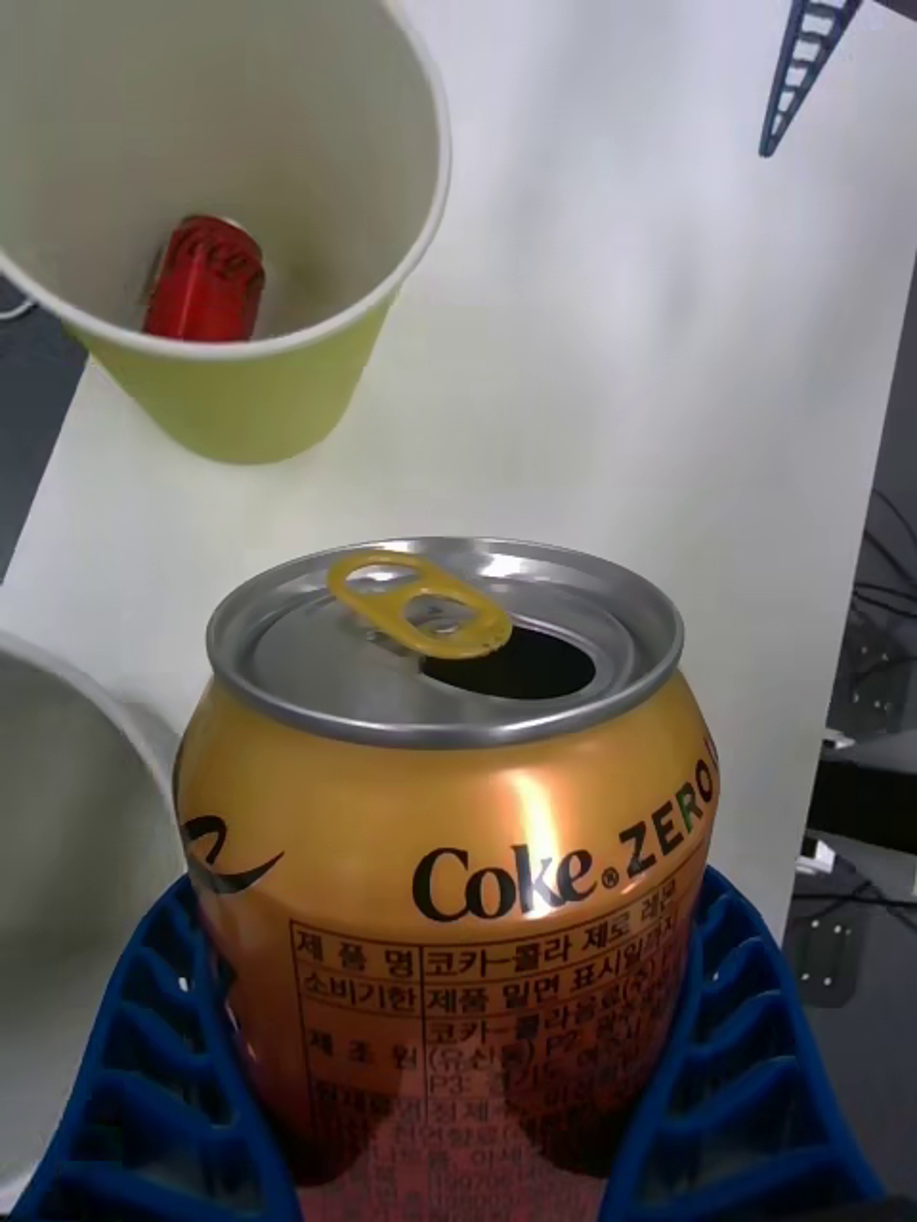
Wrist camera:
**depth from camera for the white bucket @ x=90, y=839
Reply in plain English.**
46.7 cm, roughly.

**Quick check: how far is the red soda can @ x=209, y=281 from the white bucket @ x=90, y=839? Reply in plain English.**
roughly 35.4 cm

